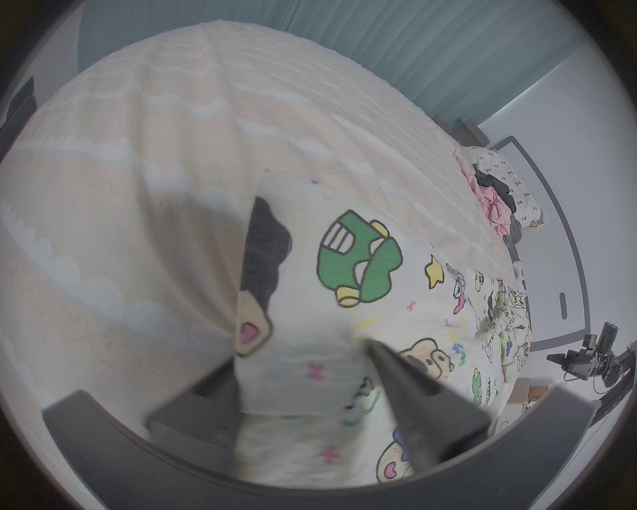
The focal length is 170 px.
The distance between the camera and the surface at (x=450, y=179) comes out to 0.33 m.
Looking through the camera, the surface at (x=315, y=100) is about 0.17 m away.
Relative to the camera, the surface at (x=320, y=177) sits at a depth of 0.12 m.
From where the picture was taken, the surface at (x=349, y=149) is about 0.15 m away.
